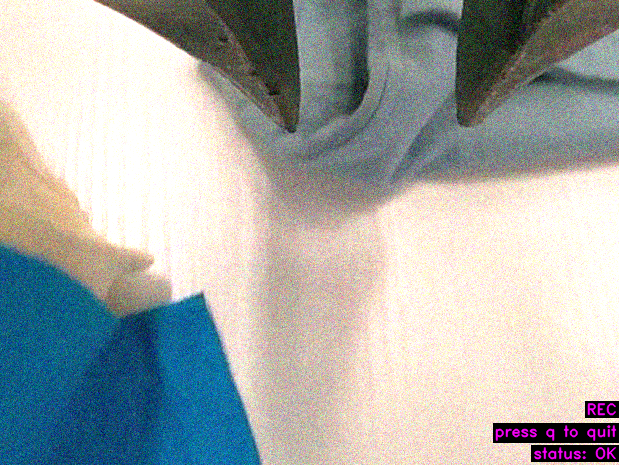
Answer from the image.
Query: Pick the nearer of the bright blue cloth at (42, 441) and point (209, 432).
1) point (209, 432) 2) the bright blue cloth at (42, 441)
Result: 2
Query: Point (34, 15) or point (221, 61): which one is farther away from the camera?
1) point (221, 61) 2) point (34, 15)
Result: 2
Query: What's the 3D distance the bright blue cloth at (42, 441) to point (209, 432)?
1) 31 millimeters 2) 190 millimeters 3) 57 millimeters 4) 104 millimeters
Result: 3
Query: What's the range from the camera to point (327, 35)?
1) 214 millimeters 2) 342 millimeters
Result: 1
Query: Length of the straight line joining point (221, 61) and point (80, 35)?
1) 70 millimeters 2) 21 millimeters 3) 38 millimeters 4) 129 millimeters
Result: 4
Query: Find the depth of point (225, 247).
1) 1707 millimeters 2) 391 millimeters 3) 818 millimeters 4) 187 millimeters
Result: 4
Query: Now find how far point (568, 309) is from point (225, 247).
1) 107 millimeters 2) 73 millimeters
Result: 1
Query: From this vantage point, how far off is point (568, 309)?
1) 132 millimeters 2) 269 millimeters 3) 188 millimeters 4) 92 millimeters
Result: 3
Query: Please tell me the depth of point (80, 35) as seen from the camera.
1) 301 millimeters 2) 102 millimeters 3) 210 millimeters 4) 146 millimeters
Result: 3
